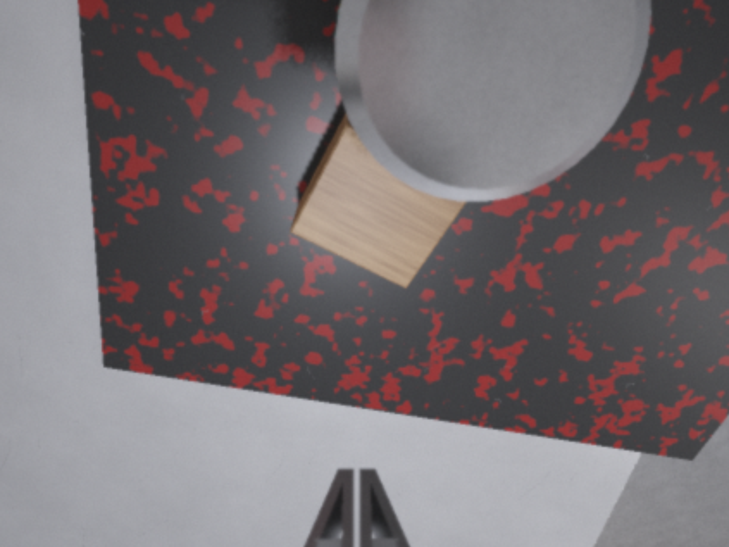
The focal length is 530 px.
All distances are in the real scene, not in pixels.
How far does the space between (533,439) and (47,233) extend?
0.294m

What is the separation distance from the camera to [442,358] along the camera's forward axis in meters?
0.289

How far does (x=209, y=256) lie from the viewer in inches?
10.18

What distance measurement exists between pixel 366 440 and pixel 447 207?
0.175m

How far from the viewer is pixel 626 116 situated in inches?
8.81

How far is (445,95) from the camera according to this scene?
0.090 metres

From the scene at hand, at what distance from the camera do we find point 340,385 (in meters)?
0.300

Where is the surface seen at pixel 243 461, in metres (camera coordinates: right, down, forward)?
(-0.078, 0.122, 0.336)

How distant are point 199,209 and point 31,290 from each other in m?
0.106

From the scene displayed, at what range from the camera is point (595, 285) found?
0.265 metres

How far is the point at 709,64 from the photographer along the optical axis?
0.213 metres

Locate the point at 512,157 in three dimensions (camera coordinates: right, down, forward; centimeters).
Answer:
(2.7, -2.1, 9.6)

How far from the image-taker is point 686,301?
26.9 cm

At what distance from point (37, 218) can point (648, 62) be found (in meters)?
0.279
